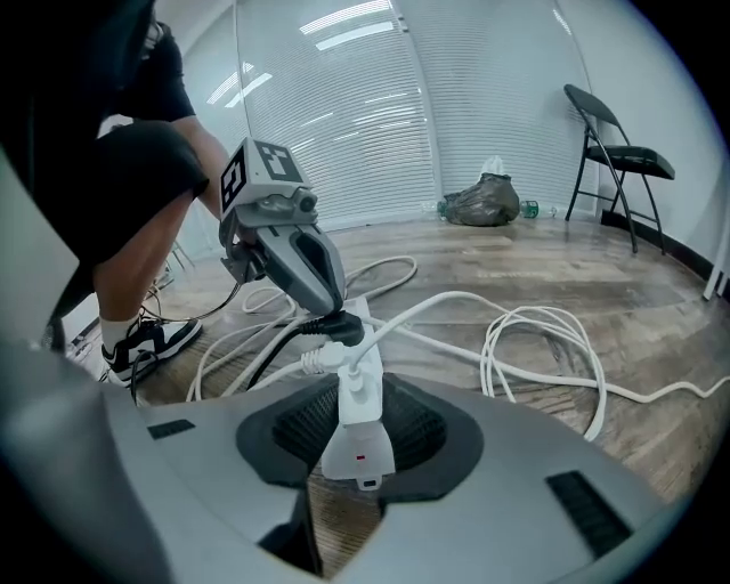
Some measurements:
Input: Say the depth of the black plug. If it isn't there, say "absent".
Output: 0.163 m
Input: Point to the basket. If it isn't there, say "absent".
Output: absent
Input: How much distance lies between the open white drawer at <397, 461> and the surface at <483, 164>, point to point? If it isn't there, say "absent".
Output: absent
Input: Distance of the surface at <350, 129> relative to the surface at <437, 199>?
Output: 0.620 m
